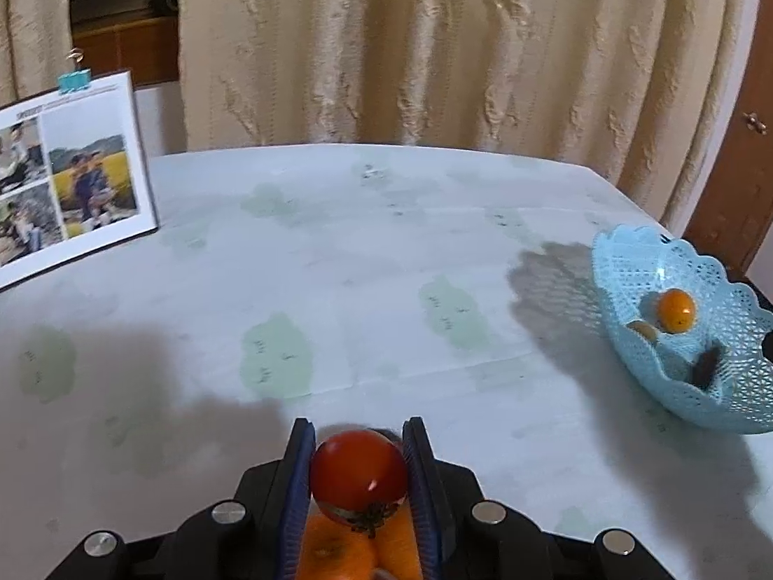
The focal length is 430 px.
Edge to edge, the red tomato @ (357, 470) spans 2.7 cm.
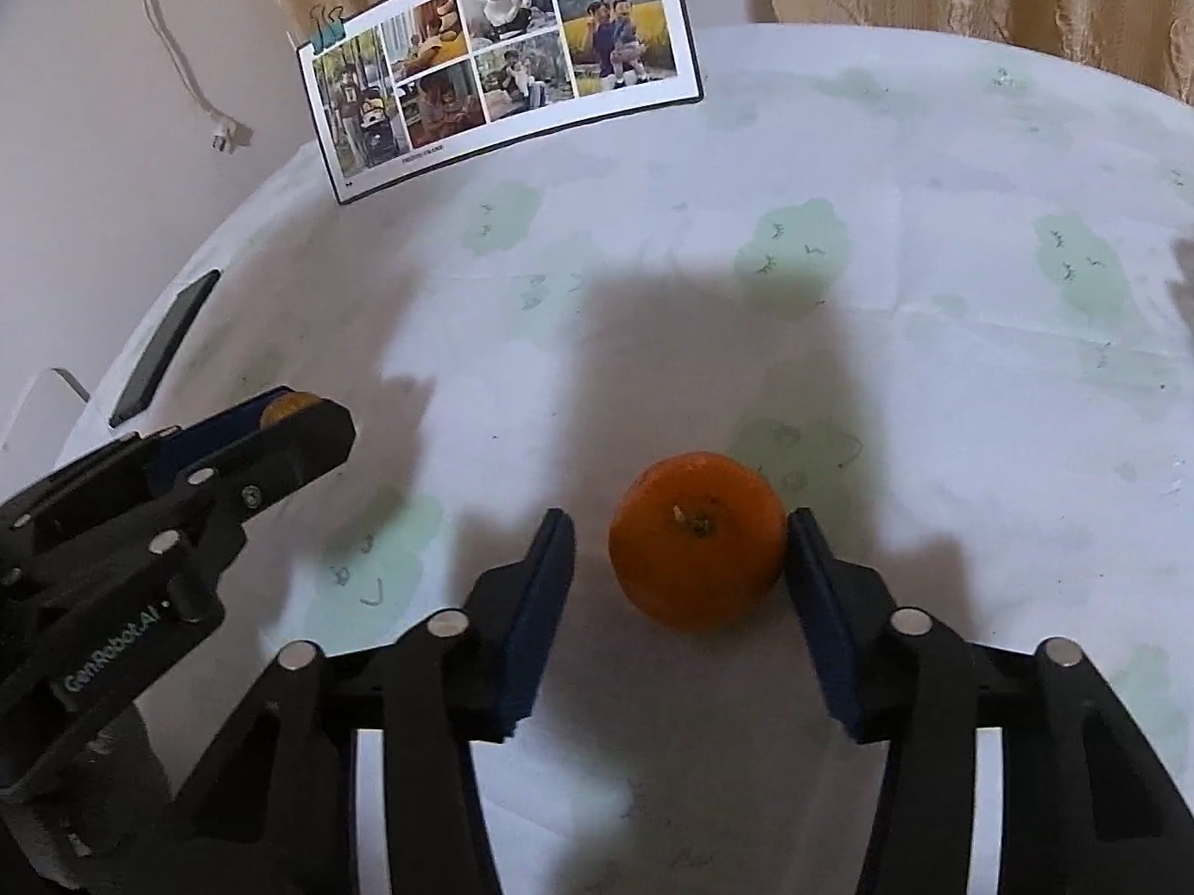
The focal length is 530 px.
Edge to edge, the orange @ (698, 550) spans 3.6 cm.
